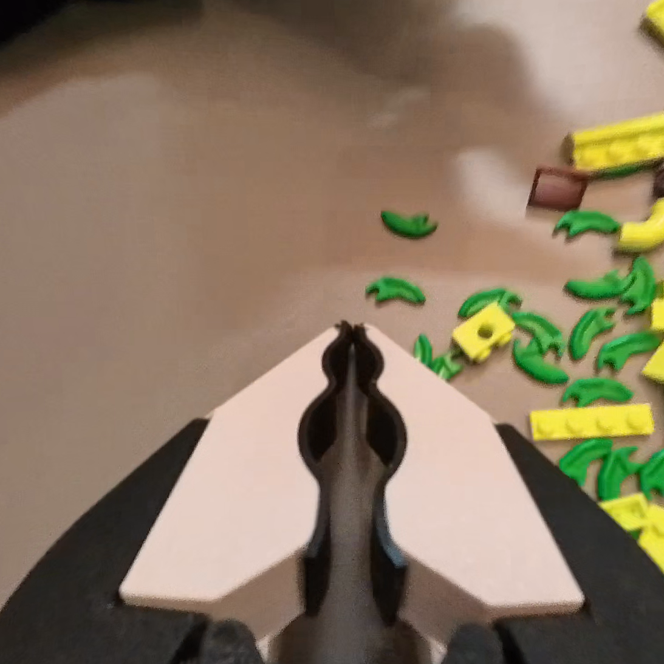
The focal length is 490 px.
camera to the spot at pixel (254, 406) distance pls
(A) 99 mm
(B) 68 mm
A
How far is the spot at pixel (353, 593) from where the picture was taken?
(A) 135 mm
(B) 69 mm
(C) 35 mm
A
ok so the spot at pixel (517, 250) and the spot at pixel (185, 161), which one is further away from the camera in this shot
(A) the spot at pixel (185, 161)
(B) the spot at pixel (517, 250)
A
Tell me how far into the scene the spot at pixel (381, 226) sits, measured from the camera.
(A) 730 mm
(B) 450 mm
(C) 171 mm
(D) 278 mm
C
From the spot at pixel (517, 250), how far is the spot at pixel (185, 161)?
(A) 564 mm
(B) 269 mm
(C) 129 mm
C
how far the spot at pixel (254, 406) from the spot at pixel (381, 226)
(A) 94 mm
(B) 48 mm
A
I'm wondering how far the spot at pixel (353, 593) is from the spot at pixel (618, 177).
(A) 296 mm
(B) 154 mm
B
